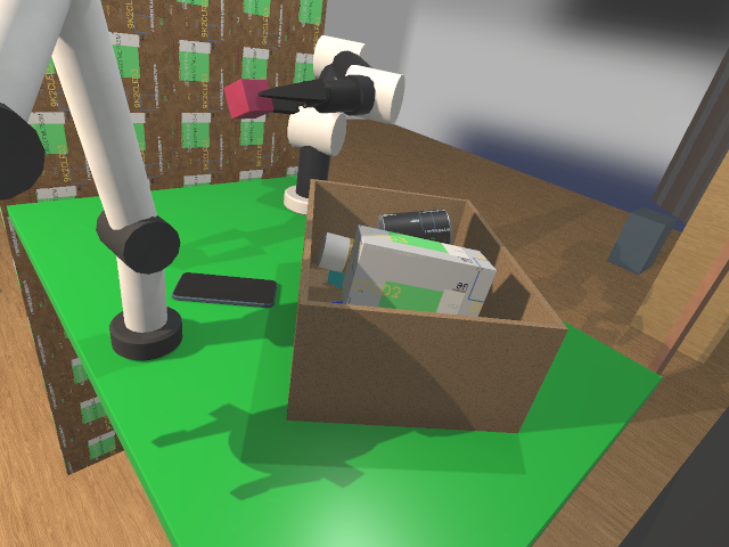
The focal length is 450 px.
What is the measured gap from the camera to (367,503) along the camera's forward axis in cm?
46.3

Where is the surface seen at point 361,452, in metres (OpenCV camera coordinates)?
(-0.003, 0.207, 0.515)

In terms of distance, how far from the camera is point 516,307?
1.982 ft

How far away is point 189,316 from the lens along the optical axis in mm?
678

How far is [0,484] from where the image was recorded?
1224 millimetres

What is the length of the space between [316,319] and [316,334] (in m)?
0.02

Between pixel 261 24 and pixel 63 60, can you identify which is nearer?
pixel 63 60

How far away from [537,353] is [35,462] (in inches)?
57.74

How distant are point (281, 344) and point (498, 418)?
12.42 inches

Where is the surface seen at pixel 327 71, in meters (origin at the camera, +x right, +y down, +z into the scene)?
(-0.085, -0.464, 1.023)

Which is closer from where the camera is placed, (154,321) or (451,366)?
(451,366)

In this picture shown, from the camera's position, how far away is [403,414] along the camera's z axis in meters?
0.55

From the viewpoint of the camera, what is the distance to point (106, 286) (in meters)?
0.71

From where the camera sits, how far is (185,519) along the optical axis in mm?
419

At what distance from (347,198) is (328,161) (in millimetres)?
287

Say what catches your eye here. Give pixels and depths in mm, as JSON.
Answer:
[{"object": "block", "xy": [247, 98], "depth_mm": 698}, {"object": "phone", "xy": [226, 290], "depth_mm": 740}, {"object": "box", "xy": [415, 274], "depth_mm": 522}]

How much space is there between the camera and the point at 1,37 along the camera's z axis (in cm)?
31.6

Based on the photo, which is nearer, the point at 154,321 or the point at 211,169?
the point at 154,321
